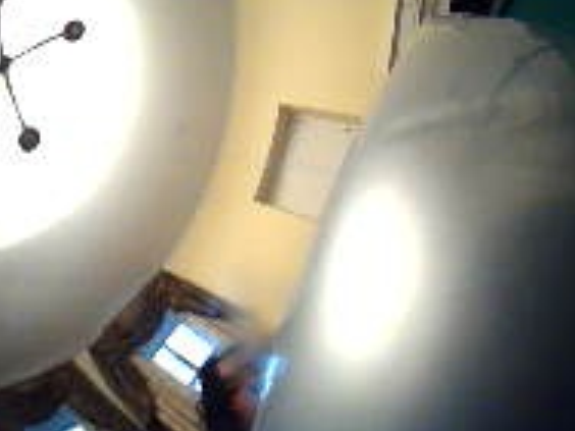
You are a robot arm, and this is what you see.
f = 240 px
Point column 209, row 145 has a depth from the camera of 347.9 cm.
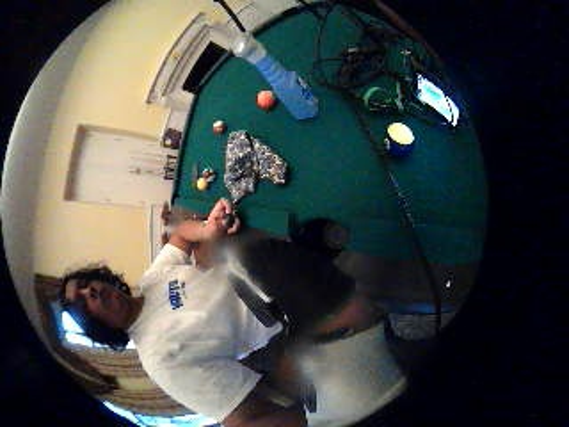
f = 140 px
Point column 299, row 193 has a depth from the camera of 30.5 cm.
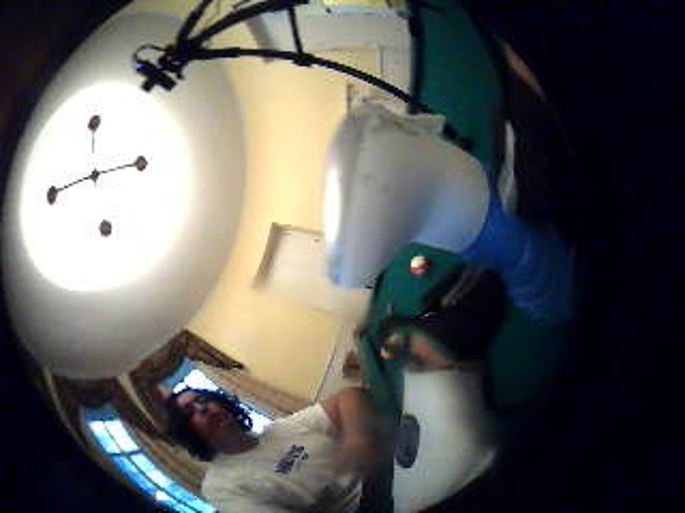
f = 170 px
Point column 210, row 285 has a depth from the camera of 331.5 cm.
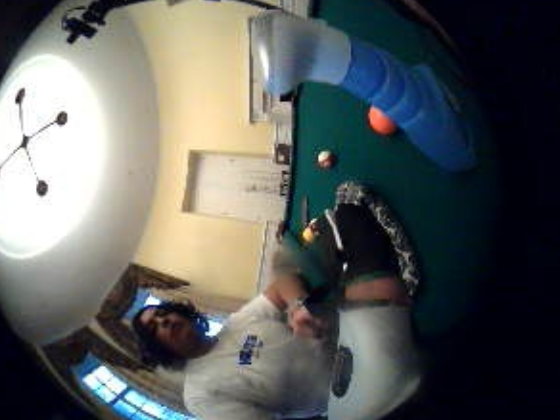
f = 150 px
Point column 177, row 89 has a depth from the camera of 199.4 cm.
